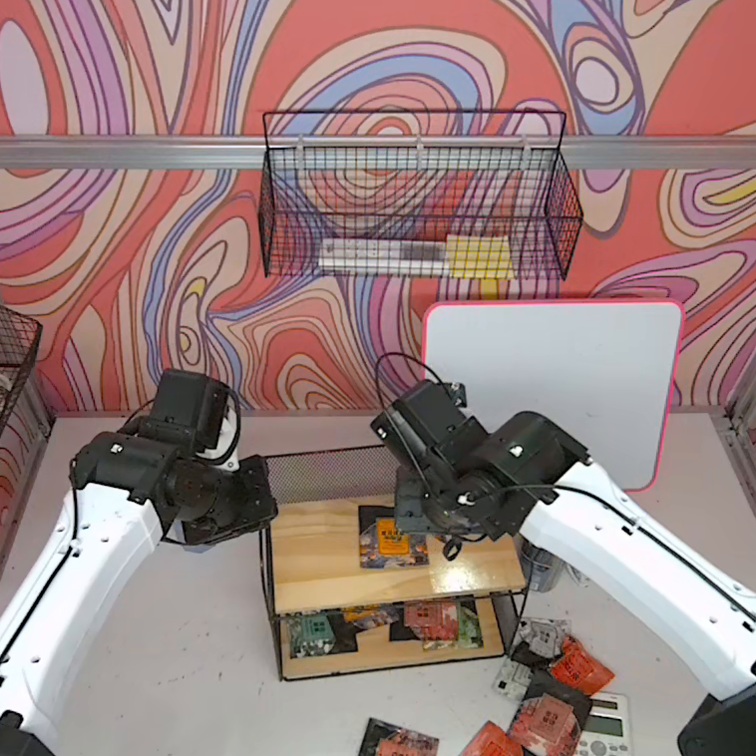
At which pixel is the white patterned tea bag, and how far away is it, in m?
(544, 636), 0.939 m
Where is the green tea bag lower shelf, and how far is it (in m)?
(308, 636), 0.945 m
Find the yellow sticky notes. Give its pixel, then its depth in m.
(467, 249), 0.924 m
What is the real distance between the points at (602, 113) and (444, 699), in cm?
75.3
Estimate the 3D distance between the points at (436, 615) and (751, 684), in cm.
52.0
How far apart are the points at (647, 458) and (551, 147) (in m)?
0.45
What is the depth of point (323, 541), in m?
0.87
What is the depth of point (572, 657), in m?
0.91
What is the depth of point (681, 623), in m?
0.49
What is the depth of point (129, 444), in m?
0.56
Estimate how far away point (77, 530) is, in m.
0.51
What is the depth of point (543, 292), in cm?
110.0
